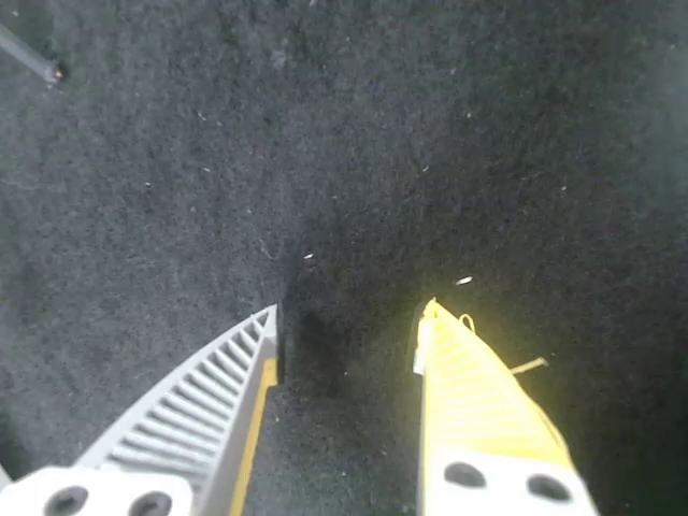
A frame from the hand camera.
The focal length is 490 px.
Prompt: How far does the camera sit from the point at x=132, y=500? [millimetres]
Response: 67 mm

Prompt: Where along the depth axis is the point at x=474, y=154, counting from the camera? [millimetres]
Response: 122 mm

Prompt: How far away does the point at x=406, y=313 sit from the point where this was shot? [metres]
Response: 0.127 m

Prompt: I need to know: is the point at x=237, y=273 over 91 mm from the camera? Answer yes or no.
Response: yes

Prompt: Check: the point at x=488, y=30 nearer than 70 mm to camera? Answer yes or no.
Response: no

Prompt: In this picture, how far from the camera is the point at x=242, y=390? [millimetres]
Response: 95 mm

